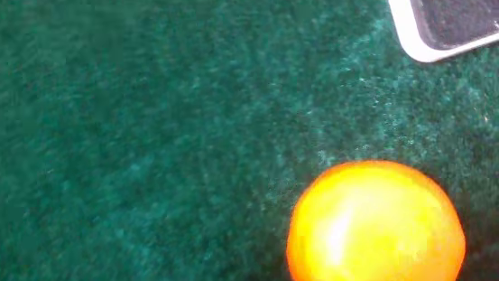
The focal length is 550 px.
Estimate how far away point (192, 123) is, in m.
0.268
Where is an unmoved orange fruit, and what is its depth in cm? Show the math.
Pixel: (374, 245)
Edge pixels: (287, 247), (466, 247)
Span in pixels = 466 - 287 = 179 px
True span ≈ 7.4 cm
Distance from the camera = focal length · true span / span in pixels = 550 · 7.4 / 179 = 22.7 cm
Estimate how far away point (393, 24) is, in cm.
27.1
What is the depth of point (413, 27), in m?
0.254
